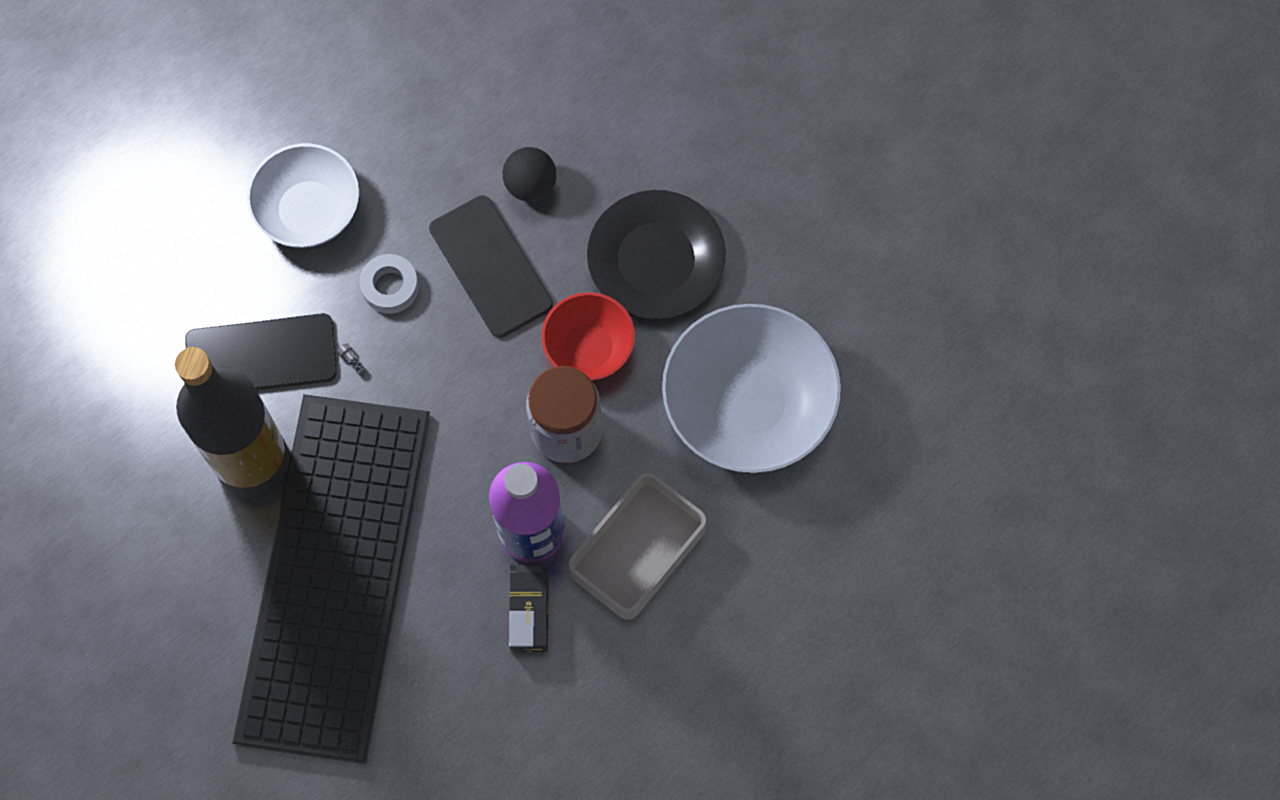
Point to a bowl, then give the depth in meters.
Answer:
(588, 334), 2.187 meters

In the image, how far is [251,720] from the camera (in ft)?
6.729

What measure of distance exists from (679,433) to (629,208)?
0.865 ft

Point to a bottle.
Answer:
(527,511)

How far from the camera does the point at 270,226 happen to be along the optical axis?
2215mm

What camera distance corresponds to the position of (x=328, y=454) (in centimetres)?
213.5

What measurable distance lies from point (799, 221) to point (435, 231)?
380 millimetres

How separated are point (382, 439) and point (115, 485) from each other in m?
0.273

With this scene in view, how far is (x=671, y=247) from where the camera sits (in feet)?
7.273

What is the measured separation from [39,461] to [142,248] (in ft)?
0.813

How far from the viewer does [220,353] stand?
2179 millimetres

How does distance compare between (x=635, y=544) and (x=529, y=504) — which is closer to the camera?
(x=529, y=504)

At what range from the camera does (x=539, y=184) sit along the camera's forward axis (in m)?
2.195

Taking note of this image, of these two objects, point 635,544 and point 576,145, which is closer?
point 635,544

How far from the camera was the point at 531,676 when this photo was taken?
207.9cm

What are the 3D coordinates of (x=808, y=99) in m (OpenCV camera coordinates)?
(0.180, -0.320, 2.274)

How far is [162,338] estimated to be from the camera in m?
2.194

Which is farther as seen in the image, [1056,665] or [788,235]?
[788,235]

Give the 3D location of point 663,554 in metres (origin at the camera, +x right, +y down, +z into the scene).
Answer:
(0.023, 0.153, 2.114)
